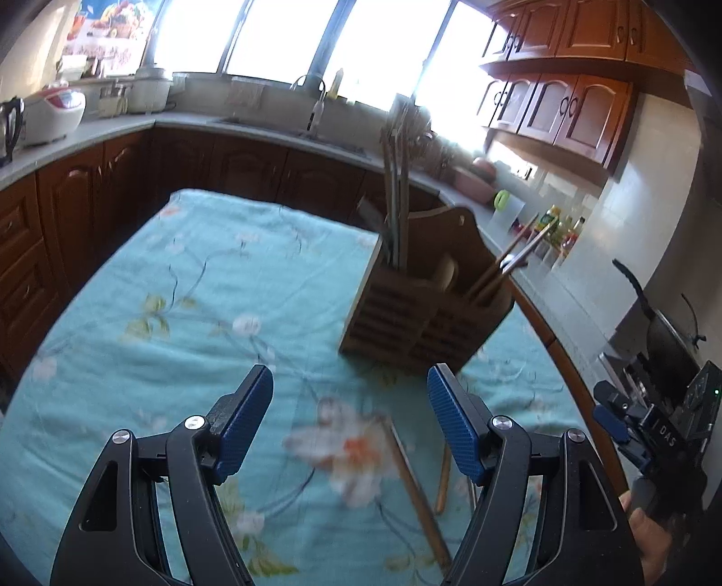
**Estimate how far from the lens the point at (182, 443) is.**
0.061 meters

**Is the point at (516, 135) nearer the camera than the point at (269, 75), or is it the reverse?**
the point at (516, 135)

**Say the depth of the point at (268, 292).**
0.335 meters

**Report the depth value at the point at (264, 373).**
0.109 meters

